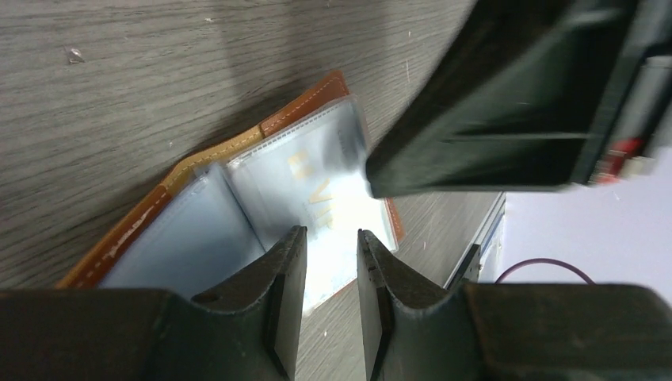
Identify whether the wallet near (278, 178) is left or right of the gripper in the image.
left
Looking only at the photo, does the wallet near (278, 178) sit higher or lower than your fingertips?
higher
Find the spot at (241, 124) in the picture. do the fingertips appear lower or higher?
lower
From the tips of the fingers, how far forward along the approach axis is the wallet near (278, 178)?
0.9 cm
